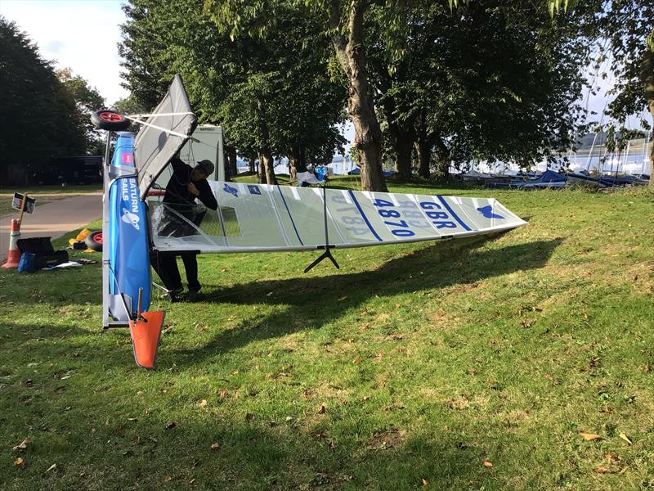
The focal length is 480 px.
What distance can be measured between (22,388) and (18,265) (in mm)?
5982

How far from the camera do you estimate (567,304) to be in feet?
15.6

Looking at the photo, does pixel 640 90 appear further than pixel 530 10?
Yes

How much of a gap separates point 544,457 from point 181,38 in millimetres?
21283

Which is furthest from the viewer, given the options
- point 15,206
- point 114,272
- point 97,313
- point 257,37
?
point 257,37

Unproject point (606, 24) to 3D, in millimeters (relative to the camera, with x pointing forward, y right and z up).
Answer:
(12672, 7382, 5830)

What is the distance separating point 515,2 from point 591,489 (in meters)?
11.7

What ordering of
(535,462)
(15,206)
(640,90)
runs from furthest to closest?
(640,90), (15,206), (535,462)

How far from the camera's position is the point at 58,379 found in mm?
4492

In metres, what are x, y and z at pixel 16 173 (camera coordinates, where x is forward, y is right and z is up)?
(42.56, -27.47, 6.33)

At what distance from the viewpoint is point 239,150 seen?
2794 centimetres

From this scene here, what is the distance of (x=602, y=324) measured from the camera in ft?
13.8

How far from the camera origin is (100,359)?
4922 millimetres

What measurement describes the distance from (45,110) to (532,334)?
46717 millimetres

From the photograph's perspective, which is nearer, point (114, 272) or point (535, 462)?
point (535, 462)

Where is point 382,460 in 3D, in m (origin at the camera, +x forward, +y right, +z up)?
(3.05, 0.36, -1.36)

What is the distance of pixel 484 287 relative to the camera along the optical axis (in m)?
5.79

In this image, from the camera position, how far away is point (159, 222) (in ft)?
20.0

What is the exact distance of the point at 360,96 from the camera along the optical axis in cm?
1073

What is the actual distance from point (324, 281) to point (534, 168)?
167 feet

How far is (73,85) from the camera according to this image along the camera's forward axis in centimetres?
5362

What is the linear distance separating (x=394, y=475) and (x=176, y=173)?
5032 millimetres

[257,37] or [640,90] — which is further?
[257,37]
